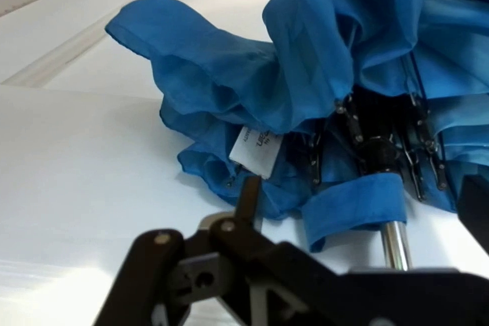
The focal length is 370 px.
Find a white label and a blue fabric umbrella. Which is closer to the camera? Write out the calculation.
White label: pixel (257, 146), depth ~ 23.3 cm
Blue fabric umbrella: pixel (397, 29), depth ~ 18.3 cm
Compare the depths: 18.3 < 23.3
Closer: blue fabric umbrella
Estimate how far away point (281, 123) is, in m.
0.203
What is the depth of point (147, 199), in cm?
24.3
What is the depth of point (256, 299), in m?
0.096
